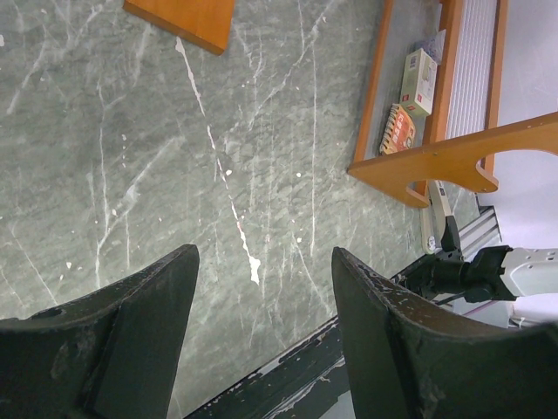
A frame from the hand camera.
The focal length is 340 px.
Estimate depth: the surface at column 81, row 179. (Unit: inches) 13.7
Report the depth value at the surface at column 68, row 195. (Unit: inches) 13.4
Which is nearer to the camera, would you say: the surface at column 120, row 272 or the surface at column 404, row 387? surface at column 404, row 387
